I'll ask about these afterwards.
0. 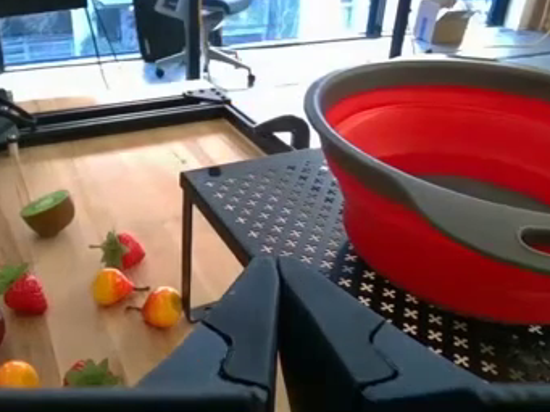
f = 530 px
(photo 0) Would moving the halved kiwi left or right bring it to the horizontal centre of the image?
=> Right
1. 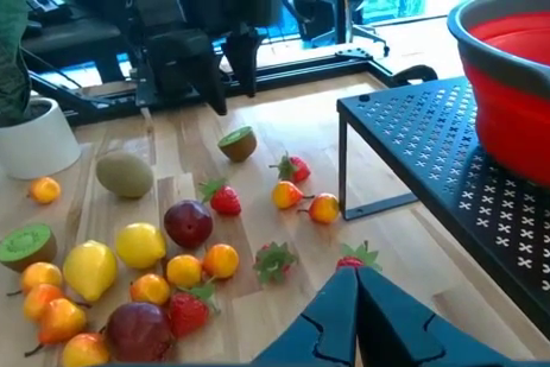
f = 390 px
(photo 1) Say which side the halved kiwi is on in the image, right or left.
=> Left
